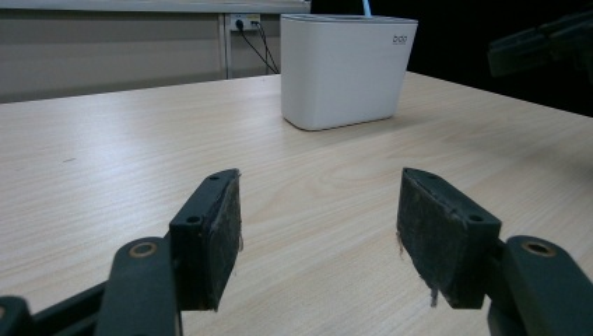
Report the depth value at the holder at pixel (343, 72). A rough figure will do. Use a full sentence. The holder at pixel (343, 72) is at a depth of 31 cm.
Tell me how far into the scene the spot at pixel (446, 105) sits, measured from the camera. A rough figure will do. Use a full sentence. The spot at pixel (446, 105) sits 45 cm from the camera.
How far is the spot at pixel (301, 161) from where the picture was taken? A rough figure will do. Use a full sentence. The spot at pixel (301, 161) is at a depth of 28 cm.
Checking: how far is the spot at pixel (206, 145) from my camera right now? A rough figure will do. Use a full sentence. Relative to the camera, the spot at pixel (206, 145) sits at a depth of 30 cm.
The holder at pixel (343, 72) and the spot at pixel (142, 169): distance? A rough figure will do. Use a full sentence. The vector from the holder at pixel (343, 72) to the spot at pixel (142, 169) has a length of 21 cm.
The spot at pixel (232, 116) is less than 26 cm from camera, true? Nope.
